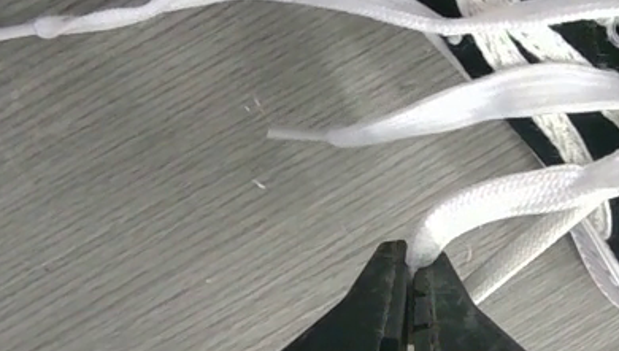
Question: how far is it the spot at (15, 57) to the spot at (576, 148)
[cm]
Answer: 12.4 centimetres

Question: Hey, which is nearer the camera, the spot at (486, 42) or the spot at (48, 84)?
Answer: the spot at (486, 42)

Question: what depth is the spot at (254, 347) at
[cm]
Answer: 21.5 centimetres

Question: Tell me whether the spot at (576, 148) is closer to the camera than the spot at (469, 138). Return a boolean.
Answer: true

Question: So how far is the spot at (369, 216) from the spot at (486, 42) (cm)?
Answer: 8.5 centimetres

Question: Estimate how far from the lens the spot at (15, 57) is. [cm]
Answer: 16.3 centimetres

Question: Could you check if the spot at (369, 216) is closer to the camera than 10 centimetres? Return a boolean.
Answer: false

